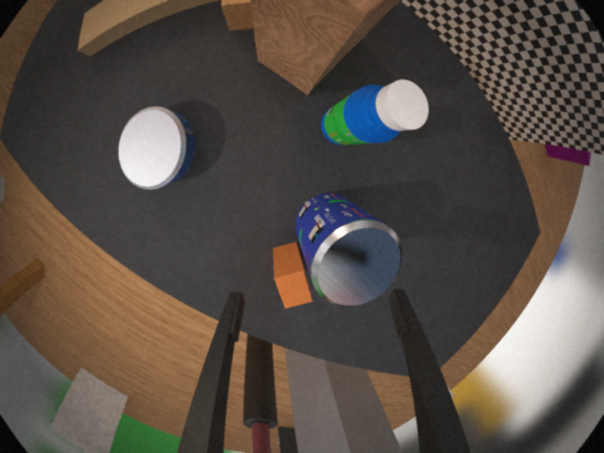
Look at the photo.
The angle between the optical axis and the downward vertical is 20°.
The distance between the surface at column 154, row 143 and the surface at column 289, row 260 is 0.180 m.
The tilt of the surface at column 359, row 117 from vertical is 19°.
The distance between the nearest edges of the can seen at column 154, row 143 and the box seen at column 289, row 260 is 0.133 m.
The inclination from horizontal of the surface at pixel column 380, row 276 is 0°.
